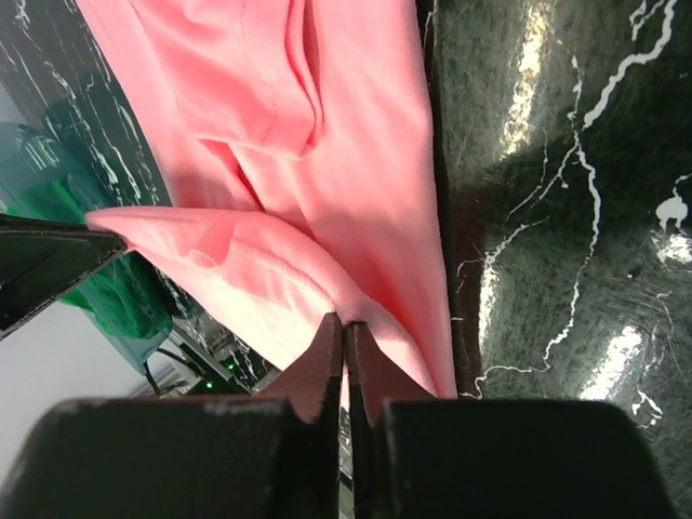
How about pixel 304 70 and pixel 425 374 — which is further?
pixel 425 374

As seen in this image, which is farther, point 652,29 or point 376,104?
point 376,104

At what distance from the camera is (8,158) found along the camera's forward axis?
0.533 metres

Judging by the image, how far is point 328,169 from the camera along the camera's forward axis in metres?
0.163

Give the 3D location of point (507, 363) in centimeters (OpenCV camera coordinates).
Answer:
(6.4, 4.0, 17.1)

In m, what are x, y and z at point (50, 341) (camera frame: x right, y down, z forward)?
(-0.521, 0.134, 0.727)

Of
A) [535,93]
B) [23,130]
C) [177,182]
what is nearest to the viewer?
[535,93]

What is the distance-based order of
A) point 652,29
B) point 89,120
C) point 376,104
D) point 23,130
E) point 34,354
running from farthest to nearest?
point 34,354
point 23,130
point 89,120
point 376,104
point 652,29

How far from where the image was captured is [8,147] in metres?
0.528

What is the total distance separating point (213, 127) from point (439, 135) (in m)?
0.092

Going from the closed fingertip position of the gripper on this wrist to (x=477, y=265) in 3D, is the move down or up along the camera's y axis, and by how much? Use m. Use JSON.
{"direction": "up", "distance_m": 0.019}

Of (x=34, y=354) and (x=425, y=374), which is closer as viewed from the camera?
(x=425, y=374)

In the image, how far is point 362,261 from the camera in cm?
17.7

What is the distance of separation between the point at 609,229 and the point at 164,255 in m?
0.212

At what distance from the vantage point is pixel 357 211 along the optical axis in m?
0.164

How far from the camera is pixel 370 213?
0.525 ft

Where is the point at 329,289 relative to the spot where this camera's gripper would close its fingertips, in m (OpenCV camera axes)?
(-0.006, -0.010, 0.004)

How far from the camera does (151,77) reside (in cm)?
21.6

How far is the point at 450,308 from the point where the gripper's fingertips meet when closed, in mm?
51

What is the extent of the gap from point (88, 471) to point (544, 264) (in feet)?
0.425

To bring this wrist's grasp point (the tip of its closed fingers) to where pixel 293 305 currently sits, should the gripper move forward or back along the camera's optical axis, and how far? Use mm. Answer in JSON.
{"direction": "forward", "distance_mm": 37}

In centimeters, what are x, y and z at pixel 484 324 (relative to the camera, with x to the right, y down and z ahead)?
(5.3, 2.4, 16.7)

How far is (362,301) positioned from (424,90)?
0.229ft

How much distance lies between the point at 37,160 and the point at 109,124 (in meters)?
0.321

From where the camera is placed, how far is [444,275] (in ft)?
0.525

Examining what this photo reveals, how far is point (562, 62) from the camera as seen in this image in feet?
0.317

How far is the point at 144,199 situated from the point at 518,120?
352 millimetres
